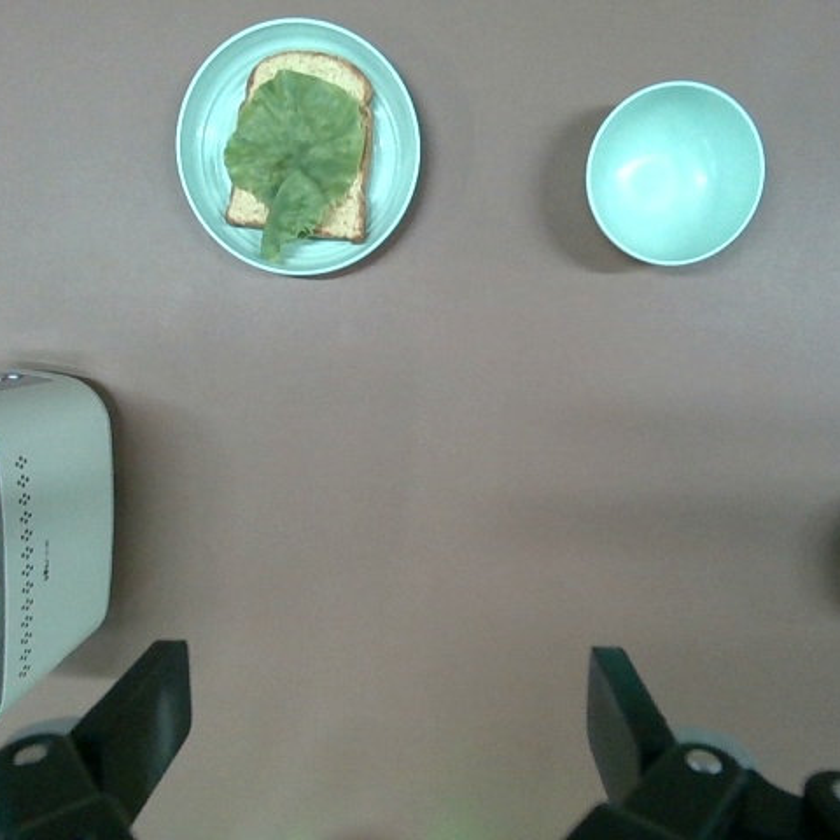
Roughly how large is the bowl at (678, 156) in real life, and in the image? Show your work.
True size ≈ 13.6 cm
Edge pixels: (675, 81), (675, 265)
Size in pixels = 265 − 81 = 184 px
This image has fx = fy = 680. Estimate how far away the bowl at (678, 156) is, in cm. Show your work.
Distance = focal length × true size / size in pixels = 680 × 13.6 / 184 = 50.3 cm
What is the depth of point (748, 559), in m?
0.615
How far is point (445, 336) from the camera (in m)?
0.591
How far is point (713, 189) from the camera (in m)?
0.544
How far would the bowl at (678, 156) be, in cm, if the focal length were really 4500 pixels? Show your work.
Distance = focal length × true size / size in pixels = 4500 × 13.6 / 184 = 332.6 cm
